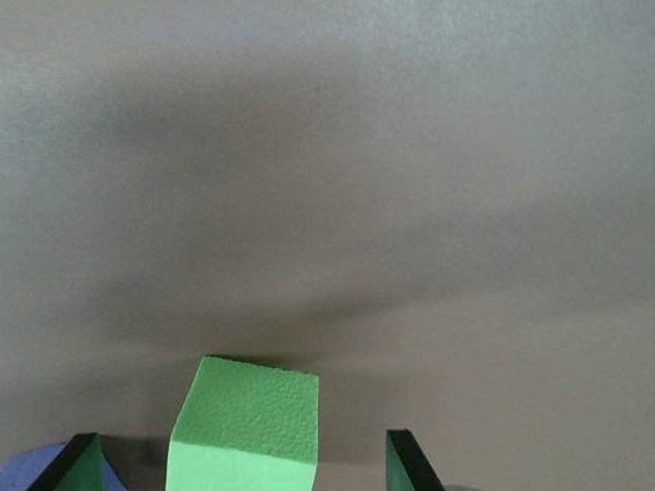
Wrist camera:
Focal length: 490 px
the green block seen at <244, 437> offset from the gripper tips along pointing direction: 1.4 inches
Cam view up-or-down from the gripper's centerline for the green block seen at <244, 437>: down
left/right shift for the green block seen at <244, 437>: left by 0.1 inches
